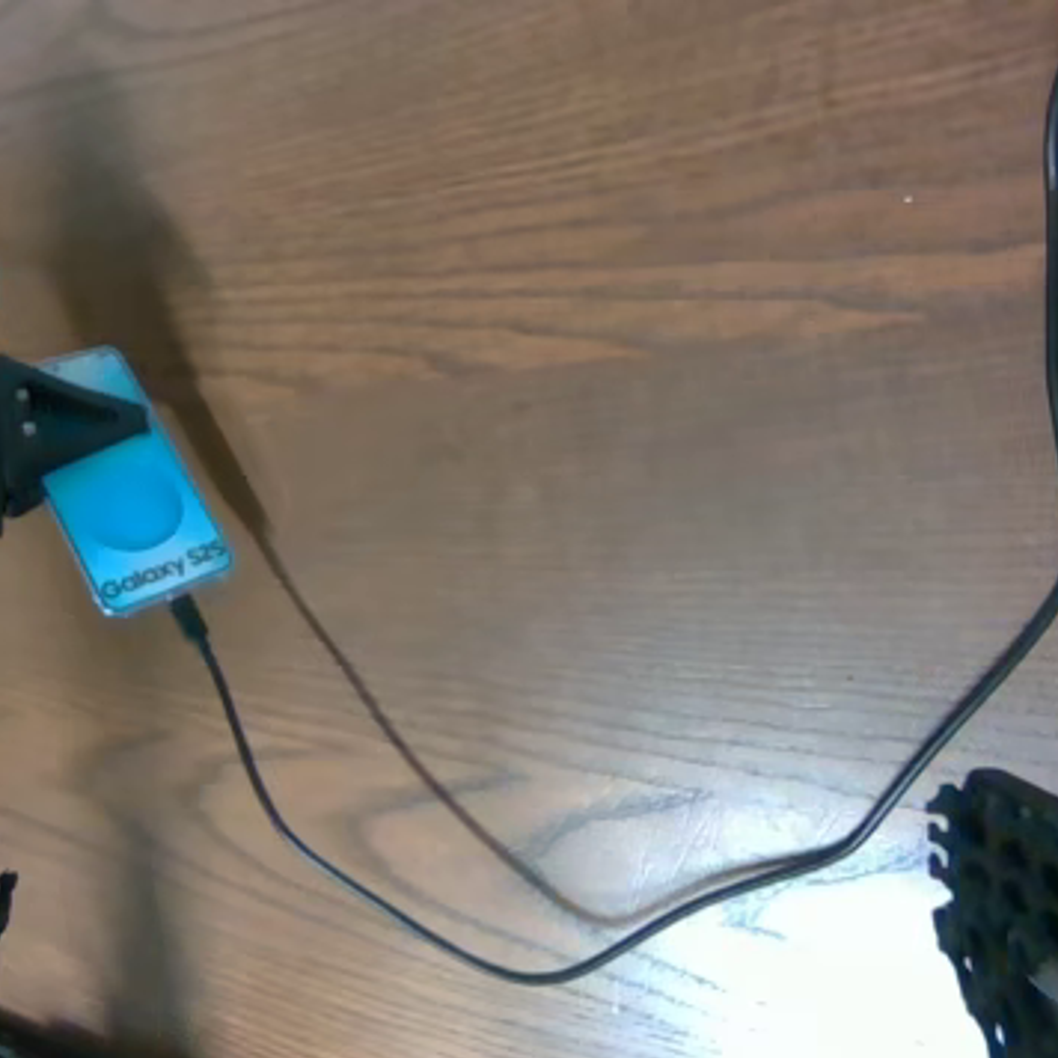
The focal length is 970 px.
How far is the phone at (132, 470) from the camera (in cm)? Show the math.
Actual size ≈ 6.9 cm
Opposite edges: (51, 508), (178, 449)
Apparent size = √((178 − 51)² + (508 − 449)²) = 140 px
Depth = focal length × actual size ÷ apparent size = 970 × 6.9 ÷ 140 = 47.8 cm
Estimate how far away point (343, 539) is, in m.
0.483
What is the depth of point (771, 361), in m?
0.372
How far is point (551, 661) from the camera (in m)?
0.422
